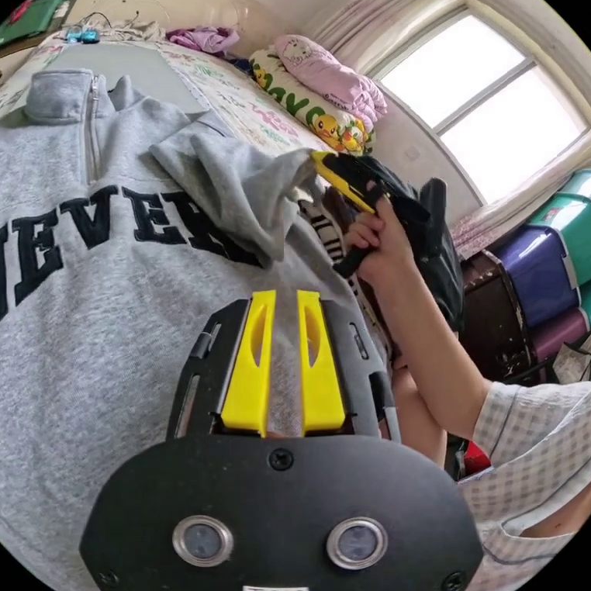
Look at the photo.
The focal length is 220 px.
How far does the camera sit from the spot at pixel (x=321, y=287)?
31.1cm
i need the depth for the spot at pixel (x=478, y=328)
86.5cm
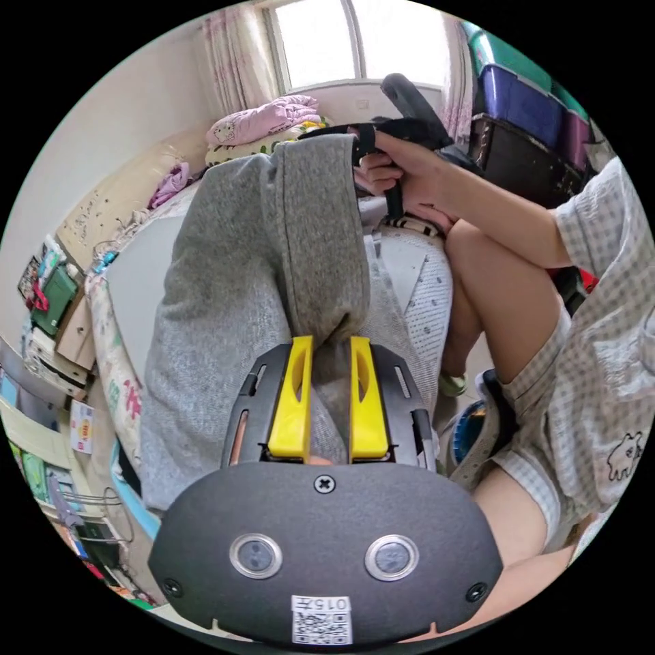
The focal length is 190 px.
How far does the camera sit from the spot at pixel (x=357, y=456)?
5.9cm
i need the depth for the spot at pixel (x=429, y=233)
27.4cm
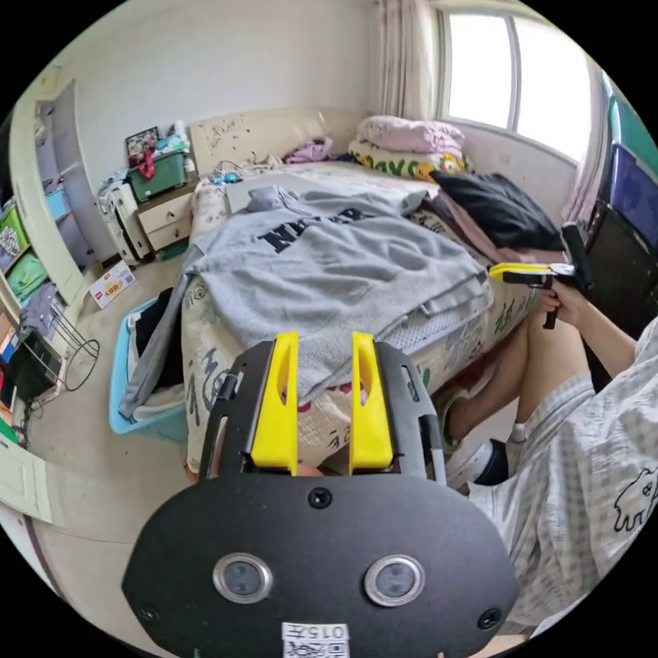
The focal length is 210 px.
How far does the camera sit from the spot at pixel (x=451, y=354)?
37.8cm
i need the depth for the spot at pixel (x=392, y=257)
40.6cm
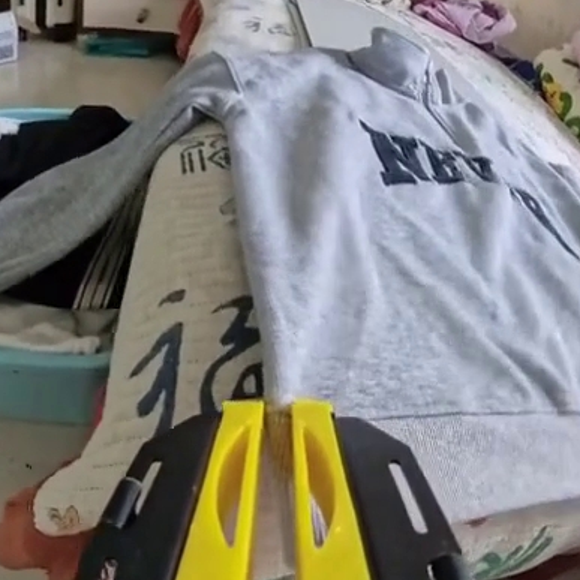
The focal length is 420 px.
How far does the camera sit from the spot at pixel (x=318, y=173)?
36.1cm
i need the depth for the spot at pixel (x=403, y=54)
62.2cm
